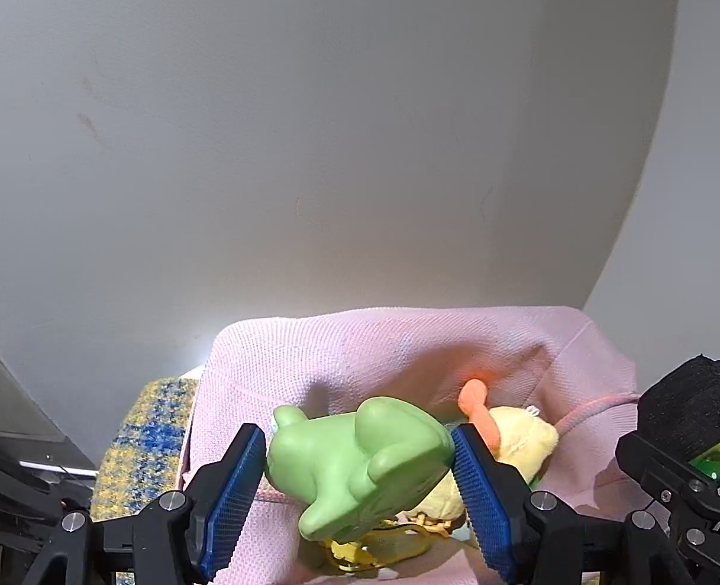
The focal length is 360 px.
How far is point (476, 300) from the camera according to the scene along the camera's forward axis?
0.42 meters

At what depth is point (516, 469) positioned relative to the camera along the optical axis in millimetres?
78

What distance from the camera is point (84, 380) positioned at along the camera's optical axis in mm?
415

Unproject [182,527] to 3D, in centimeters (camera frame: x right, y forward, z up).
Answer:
(-3.8, 5.7, -4.8)

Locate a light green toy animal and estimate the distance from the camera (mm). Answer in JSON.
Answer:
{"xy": [361, 469], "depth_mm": 84}

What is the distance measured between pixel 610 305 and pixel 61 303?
2.292ft

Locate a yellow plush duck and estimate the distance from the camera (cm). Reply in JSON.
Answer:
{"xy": [523, 438], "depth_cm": 20.8}

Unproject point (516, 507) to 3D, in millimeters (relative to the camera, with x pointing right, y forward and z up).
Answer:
(35, 64, -46)

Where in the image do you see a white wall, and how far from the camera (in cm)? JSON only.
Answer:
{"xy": [302, 143], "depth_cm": 28.3}

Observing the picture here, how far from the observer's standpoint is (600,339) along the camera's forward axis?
0.24 m

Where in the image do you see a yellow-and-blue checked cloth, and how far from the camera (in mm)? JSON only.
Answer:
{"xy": [141, 462], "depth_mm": 283}

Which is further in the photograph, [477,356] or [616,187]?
[616,187]

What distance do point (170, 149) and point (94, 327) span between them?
0.25 meters

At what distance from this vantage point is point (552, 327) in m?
0.25

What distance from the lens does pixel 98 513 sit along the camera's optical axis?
232 mm

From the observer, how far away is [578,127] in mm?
290

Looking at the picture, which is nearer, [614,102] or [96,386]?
[614,102]

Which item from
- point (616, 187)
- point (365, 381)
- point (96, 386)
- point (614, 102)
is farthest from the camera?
point (96, 386)

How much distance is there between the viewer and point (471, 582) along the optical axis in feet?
0.39

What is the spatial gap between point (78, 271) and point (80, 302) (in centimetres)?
4.6

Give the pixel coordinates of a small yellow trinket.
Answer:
[361,554]

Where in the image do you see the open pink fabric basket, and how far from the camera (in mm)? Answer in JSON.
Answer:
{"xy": [361, 349], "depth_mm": 229}

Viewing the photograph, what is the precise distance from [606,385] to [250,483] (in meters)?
0.23
